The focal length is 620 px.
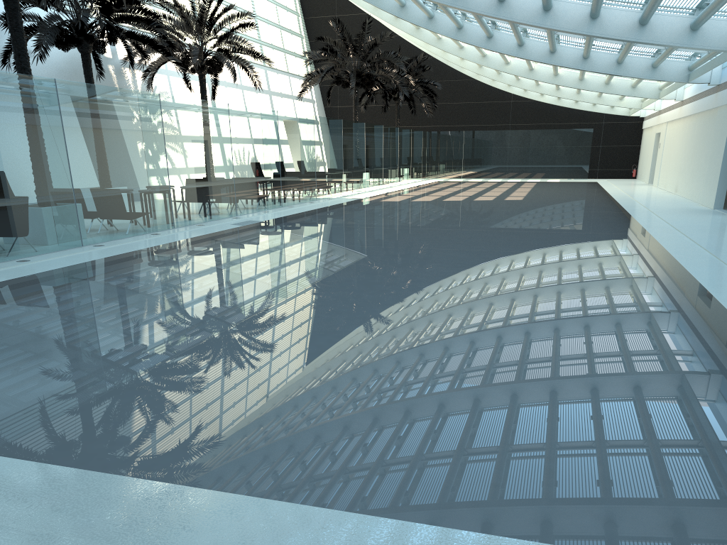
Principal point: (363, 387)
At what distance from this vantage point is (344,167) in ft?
76.5

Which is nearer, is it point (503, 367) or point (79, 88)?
point (503, 367)

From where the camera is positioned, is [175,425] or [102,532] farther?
[175,425]

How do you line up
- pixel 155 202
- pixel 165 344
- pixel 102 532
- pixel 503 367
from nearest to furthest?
pixel 102 532 < pixel 503 367 < pixel 165 344 < pixel 155 202

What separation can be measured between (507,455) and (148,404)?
2.32 meters

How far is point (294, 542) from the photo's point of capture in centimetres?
259

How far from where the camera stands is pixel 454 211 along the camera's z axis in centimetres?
1711

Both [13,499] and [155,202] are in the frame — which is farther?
[155,202]

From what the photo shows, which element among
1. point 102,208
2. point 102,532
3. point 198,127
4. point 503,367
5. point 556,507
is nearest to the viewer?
point 102,532

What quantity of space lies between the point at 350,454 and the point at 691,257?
8243 mm

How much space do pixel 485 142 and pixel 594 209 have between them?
66.9 feet

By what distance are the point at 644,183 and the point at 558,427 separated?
3112cm

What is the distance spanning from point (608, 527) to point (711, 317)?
4310 mm

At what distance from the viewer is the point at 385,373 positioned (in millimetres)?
4609

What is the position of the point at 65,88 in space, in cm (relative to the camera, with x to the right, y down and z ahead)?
(-487, -489, 1011)

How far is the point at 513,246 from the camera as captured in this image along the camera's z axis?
10741mm

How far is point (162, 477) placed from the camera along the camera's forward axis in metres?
3.15

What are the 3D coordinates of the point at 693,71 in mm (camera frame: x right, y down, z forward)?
(9241, -8868, 17346)

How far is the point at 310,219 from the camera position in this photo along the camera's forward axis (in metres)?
15.4

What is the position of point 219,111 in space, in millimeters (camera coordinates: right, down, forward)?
(-3398, -6523, 14630)

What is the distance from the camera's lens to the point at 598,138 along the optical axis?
3502cm

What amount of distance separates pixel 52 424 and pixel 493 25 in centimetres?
1920

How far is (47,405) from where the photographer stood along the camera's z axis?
4072 millimetres
